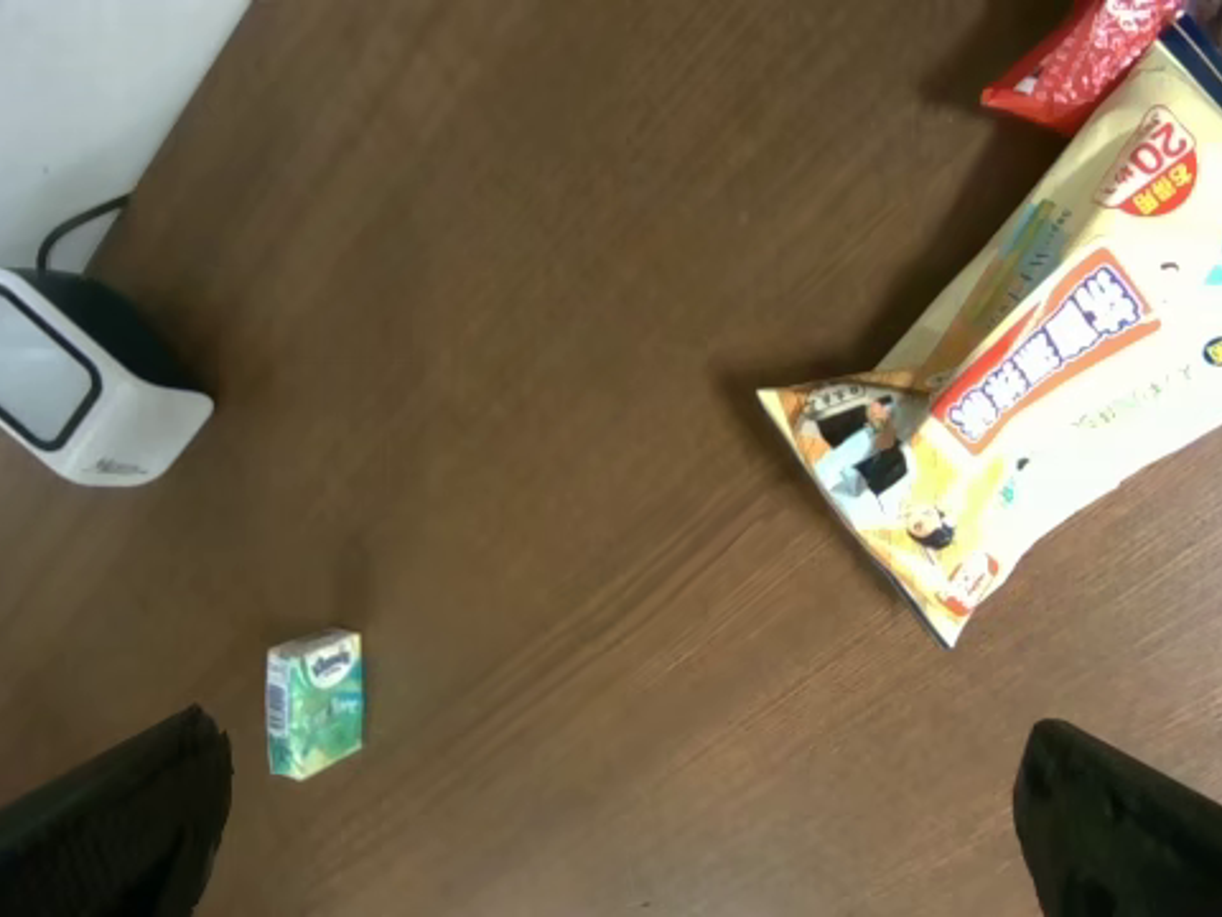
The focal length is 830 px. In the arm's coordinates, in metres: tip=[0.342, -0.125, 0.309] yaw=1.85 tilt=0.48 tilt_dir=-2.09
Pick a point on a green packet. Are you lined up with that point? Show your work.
Green packet: at (316, 706)
Where the gripper would land: (841, 489)
Error right in the image: about -0.290 m
Error up in the image: about -0.143 m
Image right, in the arm's axes = (cos(yaw), sin(yaw)) = (cos(1.85), sin(1.85)) = (-0.276, 0.961)
Image up, in the arm's axes = (-sin(yaw), cos(yaw)) = (-0.961, -0.276)
Move = error right * image right + error up * image up = -0.290 * (-0.276, 0.961) + (-0.143) * (-0.961, -0.276) = (0.217, -0.239) m
Target = tip + move = (0.342, -0.125) + (0.217, -0.239) = (0.559, -0.364) m
Length of the move = sqrt(0.217^2 + (-0.239)^2) = 0.323 m
Lined up (within 0.02 m)? 0.323 >= 0.02, so no
